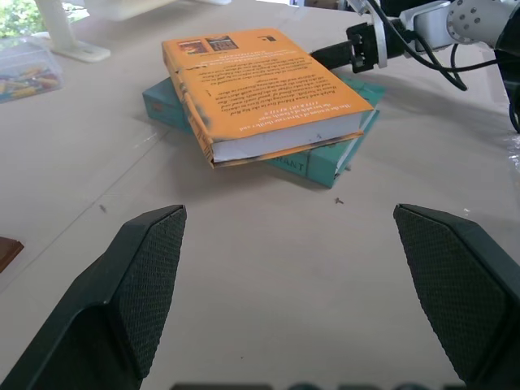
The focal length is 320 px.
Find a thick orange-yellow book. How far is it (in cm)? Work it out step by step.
Position in the image: (258, 101)
Endpoints: (183, 106), (338, 78)
Apparent size = √((338 - 183)² + (106 - 78)²) = 158 px
Physical size ≈ 16.0 cm
Distance = focal length × physical size / apparent size = 320 × 16.0 / 158 = 32.4 cm
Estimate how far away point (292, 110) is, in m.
0.28
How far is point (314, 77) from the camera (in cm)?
33.0
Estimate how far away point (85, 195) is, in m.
0.28
